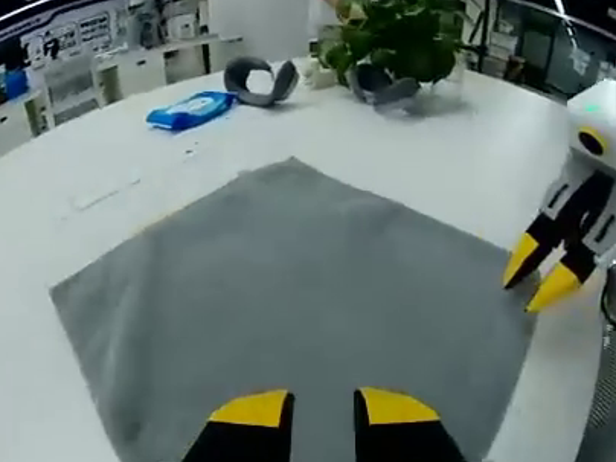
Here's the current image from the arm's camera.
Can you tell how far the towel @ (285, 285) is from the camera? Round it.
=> Looks like 26 cm.
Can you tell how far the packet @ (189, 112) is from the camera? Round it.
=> Looks like 57 cm.
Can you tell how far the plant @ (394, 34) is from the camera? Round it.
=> Looks like 60 cm.
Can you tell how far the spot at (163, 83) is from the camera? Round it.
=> Looks like 233 cm.
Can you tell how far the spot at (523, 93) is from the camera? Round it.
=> Looks like 116 cm.
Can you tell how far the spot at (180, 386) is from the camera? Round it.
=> Looks like 18 cm.
